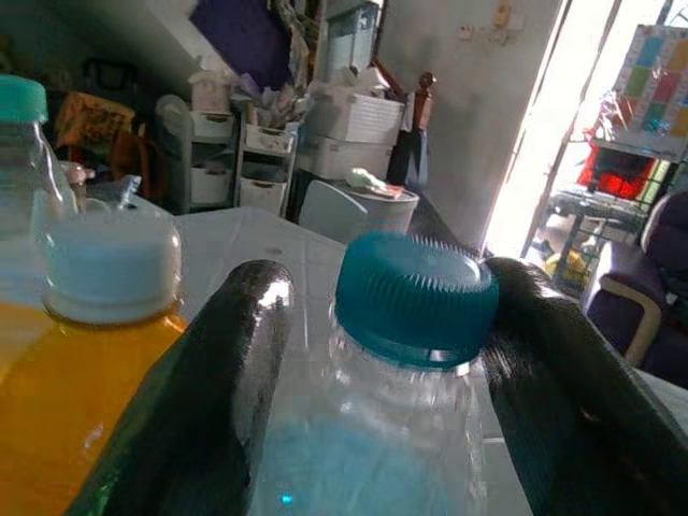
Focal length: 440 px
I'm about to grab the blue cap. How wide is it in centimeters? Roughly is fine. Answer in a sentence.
A grasp on the blue cap requires a jaw opening of about 3 cm.
